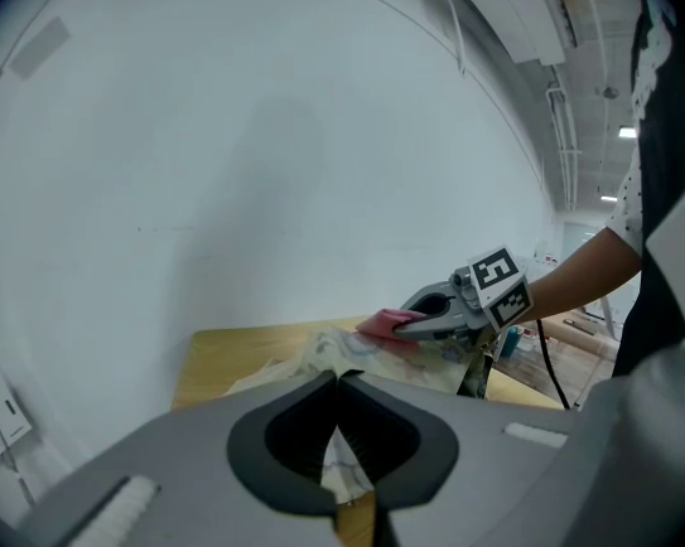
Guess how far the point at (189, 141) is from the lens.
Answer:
298 mm
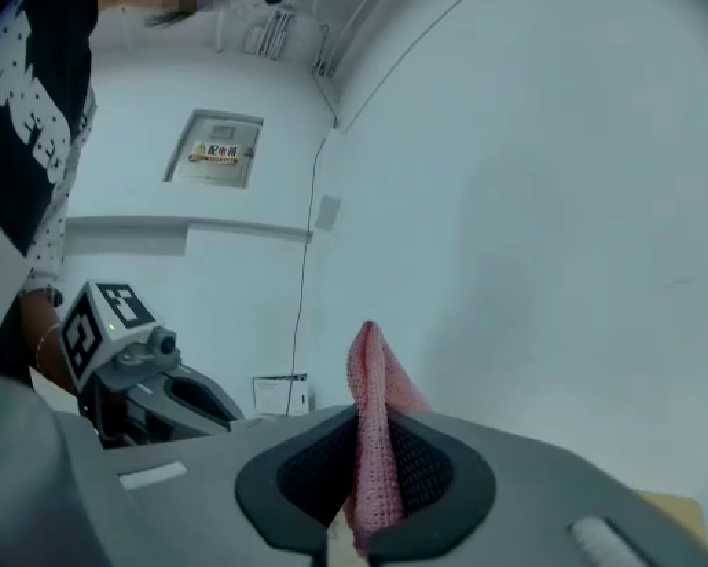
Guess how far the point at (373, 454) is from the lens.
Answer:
69 mm
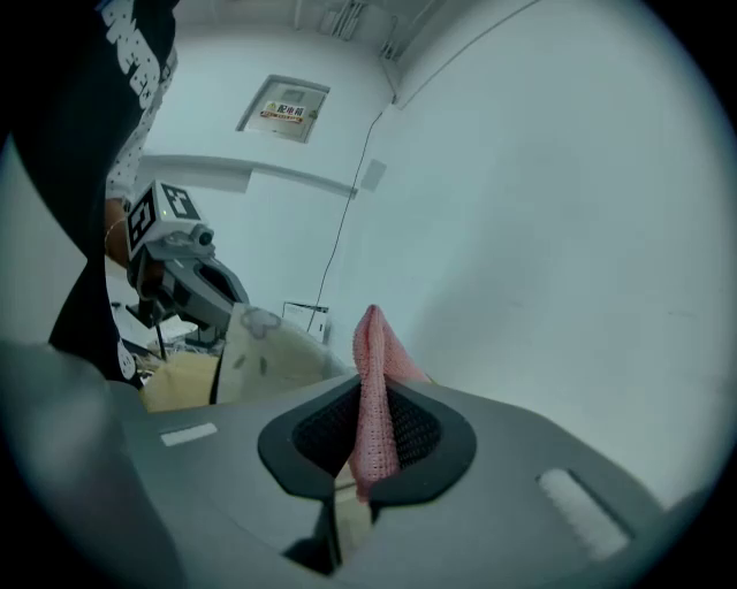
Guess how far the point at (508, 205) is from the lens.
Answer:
292 mm
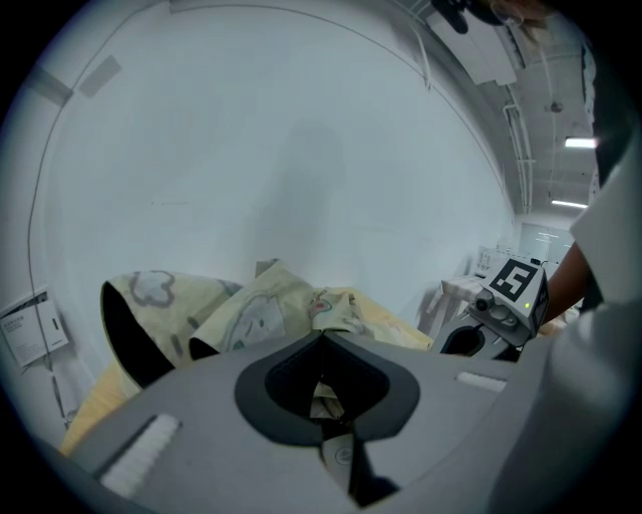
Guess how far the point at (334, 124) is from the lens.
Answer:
435 mm
